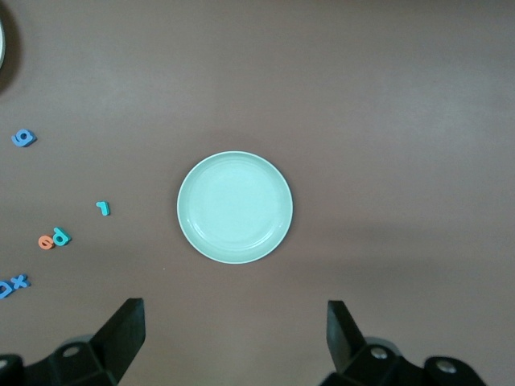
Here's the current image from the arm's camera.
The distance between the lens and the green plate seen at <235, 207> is 55.6 cm.
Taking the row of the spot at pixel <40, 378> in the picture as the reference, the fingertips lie above it.
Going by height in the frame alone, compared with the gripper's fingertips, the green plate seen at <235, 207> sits higher.
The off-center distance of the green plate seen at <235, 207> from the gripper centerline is 2.8 cm to the left.
